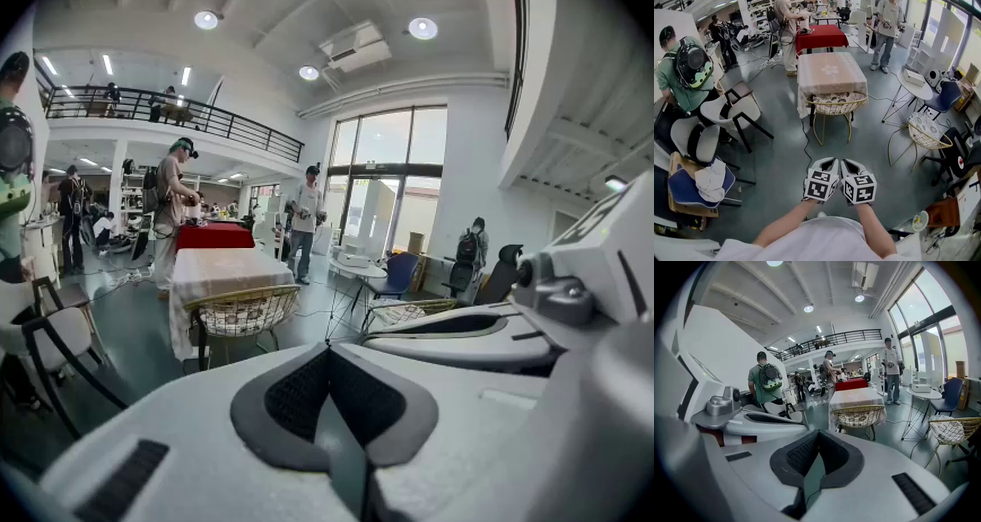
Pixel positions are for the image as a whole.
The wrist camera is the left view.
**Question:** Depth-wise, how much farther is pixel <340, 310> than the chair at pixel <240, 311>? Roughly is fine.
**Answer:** 1.2m

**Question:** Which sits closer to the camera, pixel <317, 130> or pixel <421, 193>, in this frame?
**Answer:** pixel <421, 193>

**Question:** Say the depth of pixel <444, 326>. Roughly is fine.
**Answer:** 0.1m

